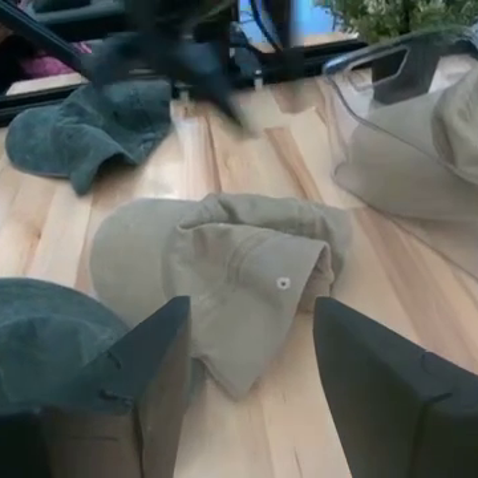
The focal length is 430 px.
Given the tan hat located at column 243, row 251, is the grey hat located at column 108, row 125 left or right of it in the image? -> left
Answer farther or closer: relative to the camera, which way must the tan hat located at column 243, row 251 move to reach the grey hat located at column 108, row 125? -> farther
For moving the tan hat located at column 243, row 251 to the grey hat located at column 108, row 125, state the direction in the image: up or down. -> up
